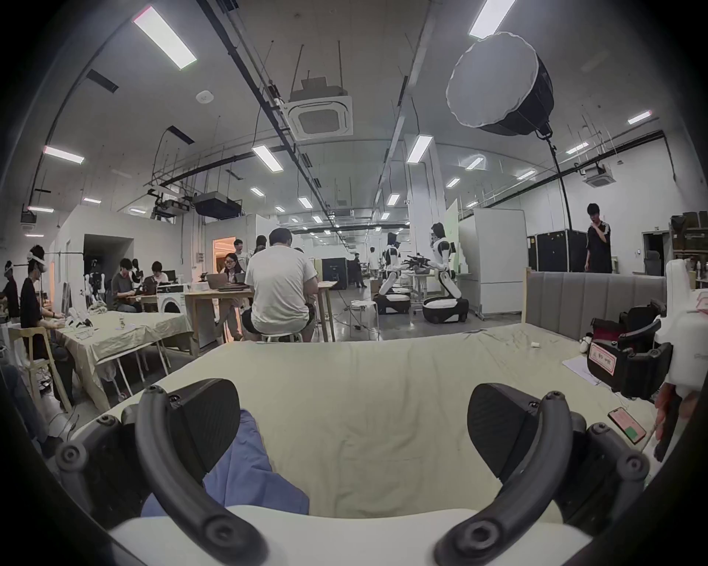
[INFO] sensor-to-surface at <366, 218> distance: 27.7 ft
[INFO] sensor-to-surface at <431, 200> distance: 18.8 ft
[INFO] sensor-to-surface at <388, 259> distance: 12.8 ft
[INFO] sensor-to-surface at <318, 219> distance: 27.0 ft
